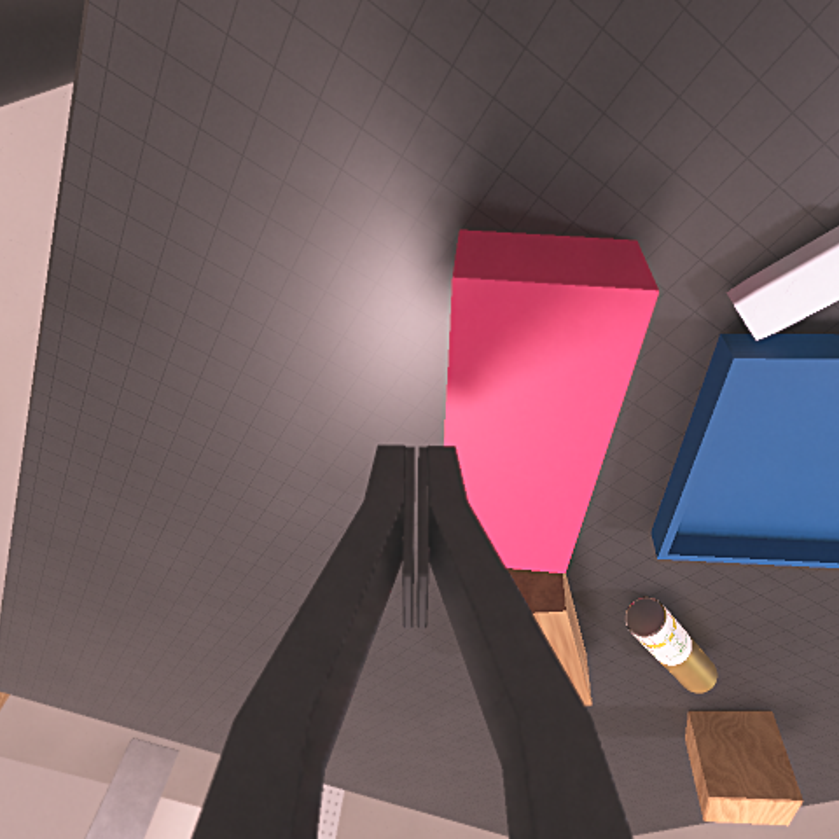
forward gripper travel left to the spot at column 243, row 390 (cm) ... 6.6
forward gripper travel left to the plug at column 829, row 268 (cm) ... 3.5
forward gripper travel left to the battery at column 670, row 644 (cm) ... 2.8
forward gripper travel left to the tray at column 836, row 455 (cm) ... 3.8
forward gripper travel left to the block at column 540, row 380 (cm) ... 2.3
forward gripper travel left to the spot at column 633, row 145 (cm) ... 4.9
